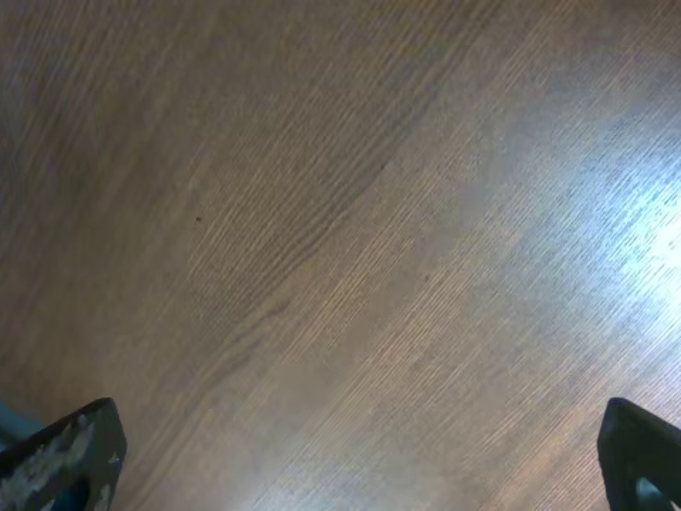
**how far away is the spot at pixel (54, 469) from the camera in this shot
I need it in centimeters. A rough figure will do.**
about 8 centimeters

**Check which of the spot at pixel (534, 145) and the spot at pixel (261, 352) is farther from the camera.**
the spot at pixel (261, 352)

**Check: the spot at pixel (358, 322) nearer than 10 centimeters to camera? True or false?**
false

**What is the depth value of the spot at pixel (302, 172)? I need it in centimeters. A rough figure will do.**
about 30 centimeters

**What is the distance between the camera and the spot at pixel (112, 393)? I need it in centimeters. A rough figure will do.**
about 35 centimeters

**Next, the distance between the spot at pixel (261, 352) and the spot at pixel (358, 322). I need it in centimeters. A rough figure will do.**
about 7 centimeters

